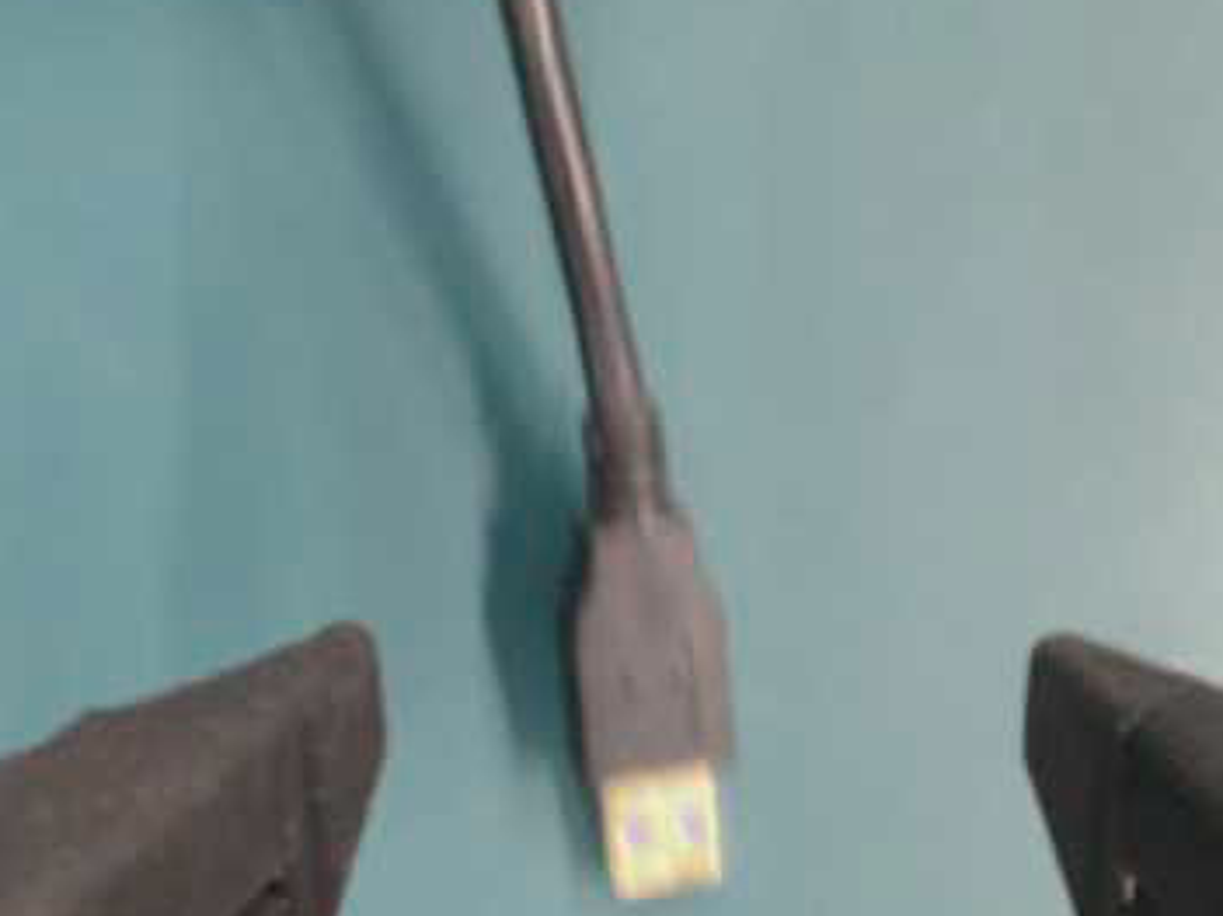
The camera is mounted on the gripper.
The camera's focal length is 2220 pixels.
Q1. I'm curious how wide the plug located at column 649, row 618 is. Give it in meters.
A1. 0.016 m

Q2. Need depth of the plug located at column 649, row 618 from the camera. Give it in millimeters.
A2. 228 mm

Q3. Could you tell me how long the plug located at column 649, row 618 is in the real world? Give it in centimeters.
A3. 4.3 cm

